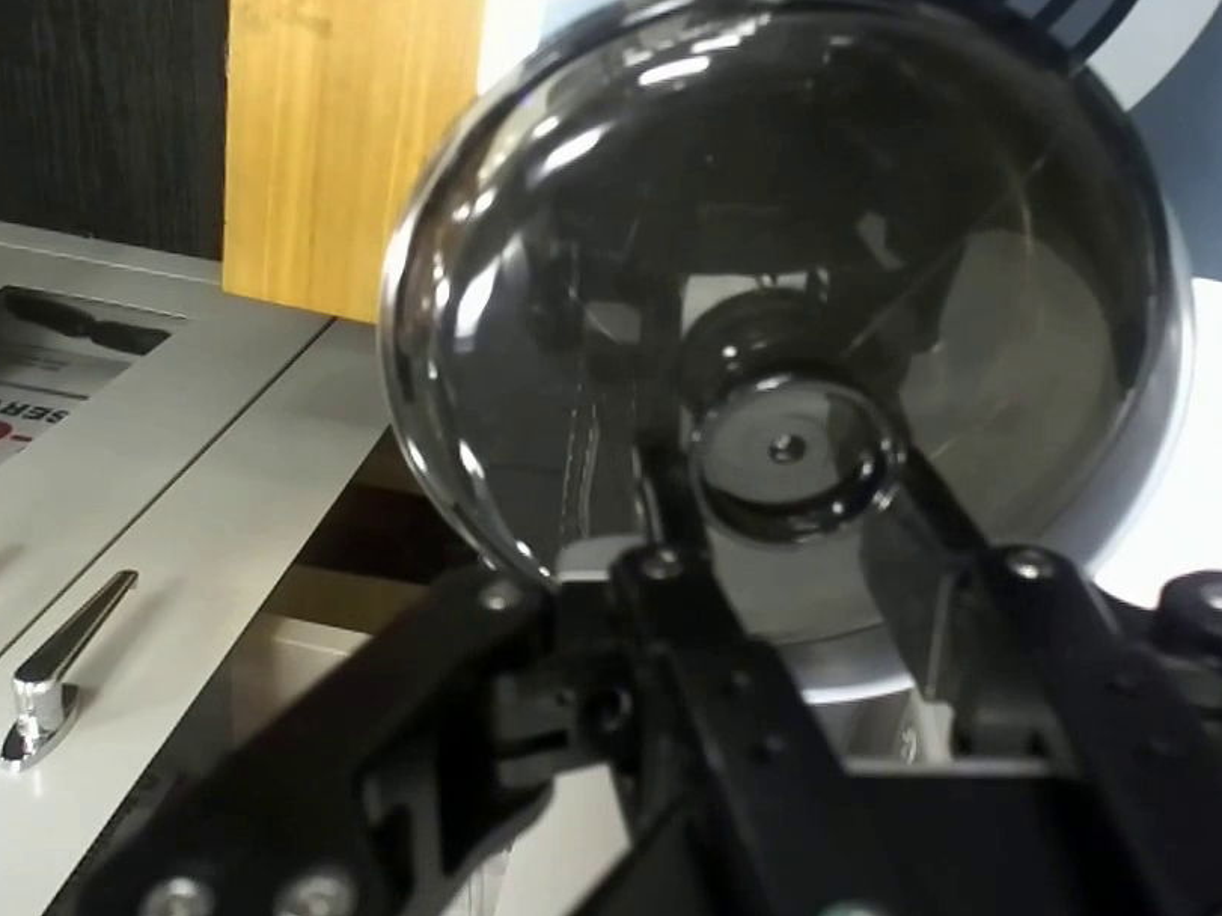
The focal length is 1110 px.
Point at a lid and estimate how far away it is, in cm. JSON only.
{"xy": [784, 240], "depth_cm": 14.8}
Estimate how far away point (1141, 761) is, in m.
0.088
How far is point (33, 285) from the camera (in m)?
1.128
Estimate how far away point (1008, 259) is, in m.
0.151
